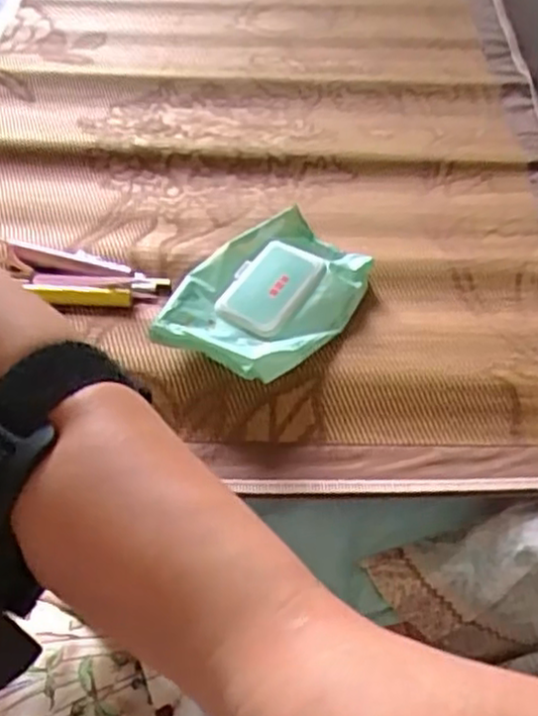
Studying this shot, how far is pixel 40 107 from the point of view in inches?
36.39

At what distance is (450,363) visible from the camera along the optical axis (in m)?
0.61

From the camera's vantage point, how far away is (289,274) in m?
0.63

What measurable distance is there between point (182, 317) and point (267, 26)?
651 millimetres

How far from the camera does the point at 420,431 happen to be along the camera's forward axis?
57.2 cm

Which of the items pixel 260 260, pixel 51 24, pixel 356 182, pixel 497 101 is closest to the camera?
pixel 260 260

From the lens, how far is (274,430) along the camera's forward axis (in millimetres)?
573

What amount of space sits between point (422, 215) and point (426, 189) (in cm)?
5.0

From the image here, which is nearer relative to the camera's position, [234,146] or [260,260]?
[260,260]

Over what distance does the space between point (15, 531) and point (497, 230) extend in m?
0.64

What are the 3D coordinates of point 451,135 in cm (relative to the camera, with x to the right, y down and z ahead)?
(21.3, -26.0, 85.4)

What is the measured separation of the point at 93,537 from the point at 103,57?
0.97m

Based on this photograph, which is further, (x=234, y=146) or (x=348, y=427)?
(x=234, y=146)

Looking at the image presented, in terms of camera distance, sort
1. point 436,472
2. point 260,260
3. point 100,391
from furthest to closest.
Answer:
point 260,260 > point 436,472 > point 100,391

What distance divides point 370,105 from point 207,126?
0.21m

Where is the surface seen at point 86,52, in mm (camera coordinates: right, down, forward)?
(-261, -435, 1046)

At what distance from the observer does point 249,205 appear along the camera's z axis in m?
0.77

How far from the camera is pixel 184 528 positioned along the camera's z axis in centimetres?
18.2

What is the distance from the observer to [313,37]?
3.371 feet

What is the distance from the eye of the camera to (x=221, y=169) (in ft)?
2.65

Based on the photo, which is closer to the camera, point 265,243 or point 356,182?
point 265,243

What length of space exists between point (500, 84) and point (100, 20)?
1.954 ft

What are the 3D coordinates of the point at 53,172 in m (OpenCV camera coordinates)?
(-0.240, -0.206, 0.809)
